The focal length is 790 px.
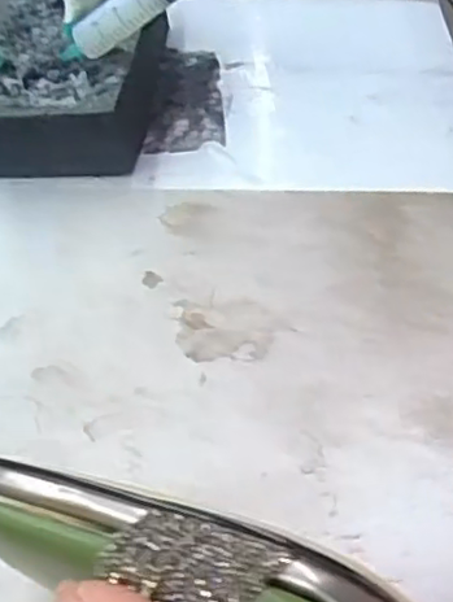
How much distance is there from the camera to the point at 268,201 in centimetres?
35.7

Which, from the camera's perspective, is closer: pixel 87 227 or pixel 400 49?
pixel 87 227

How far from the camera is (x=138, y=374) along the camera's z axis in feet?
0.975

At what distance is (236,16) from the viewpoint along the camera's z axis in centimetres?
46.1

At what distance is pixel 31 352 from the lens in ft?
1.009

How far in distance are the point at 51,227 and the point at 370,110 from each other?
0.542ft

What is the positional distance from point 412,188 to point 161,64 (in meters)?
0.159

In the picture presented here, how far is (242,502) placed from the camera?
0.256 metres

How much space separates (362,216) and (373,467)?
0.127m

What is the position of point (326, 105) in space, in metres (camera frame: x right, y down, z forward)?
(0.050, -0.097, 0.402)

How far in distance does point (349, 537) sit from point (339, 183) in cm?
17.4

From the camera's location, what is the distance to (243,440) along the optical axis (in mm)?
272

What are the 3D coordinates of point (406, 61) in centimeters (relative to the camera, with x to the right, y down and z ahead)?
(9.6, -12.6, 42.5)

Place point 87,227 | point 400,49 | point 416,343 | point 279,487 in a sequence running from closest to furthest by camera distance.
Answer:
point 279,487, point 416,343, point 87,227, point 400,49

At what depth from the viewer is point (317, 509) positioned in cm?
25.0

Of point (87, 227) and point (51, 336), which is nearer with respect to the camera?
point (51, 336)

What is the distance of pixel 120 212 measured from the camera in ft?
1.172

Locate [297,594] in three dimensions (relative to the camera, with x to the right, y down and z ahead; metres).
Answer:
(0.014, 0.057, 0.150)

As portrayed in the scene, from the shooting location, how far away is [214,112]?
1.328ft

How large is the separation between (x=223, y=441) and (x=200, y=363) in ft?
0.119

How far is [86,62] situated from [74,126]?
0.131 ft

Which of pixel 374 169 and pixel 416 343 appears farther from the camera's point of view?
pixel 374 169

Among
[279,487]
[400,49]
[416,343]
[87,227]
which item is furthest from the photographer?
[400,49]
